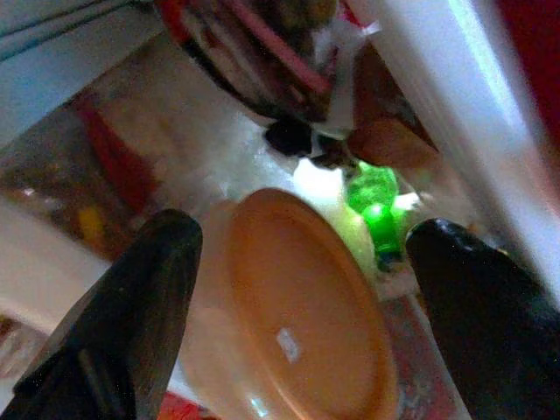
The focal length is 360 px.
The depth of the point at (260, 396) minus the depth of the point at (501, 169) comes out to 86 millimetres.
The depth of the point at (297, 199) minus the depth of the point at (220, 254) comes out to 66 millimetres.
The camera's distance to the point at (82, 178) comes out to 330 millimetres.
